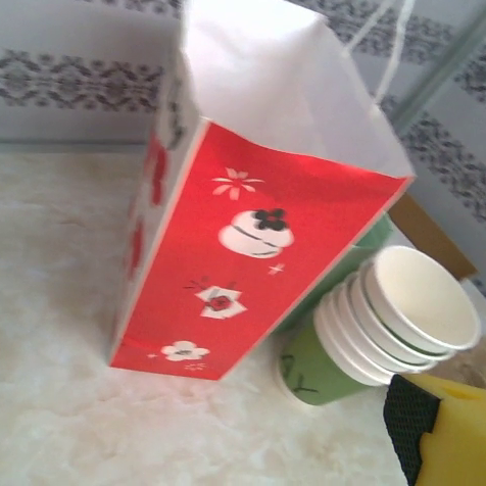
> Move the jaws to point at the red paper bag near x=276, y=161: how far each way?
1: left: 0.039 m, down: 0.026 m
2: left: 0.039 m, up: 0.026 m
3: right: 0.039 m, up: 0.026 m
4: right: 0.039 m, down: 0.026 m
3
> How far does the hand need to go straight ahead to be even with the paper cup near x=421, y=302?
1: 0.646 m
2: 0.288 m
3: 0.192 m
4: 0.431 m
3
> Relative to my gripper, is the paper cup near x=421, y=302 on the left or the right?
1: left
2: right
2
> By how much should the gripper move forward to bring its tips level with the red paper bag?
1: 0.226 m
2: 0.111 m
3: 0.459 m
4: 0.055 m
2
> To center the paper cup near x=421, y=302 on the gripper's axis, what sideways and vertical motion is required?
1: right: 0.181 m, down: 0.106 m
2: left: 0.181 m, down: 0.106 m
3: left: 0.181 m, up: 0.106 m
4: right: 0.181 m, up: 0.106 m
1
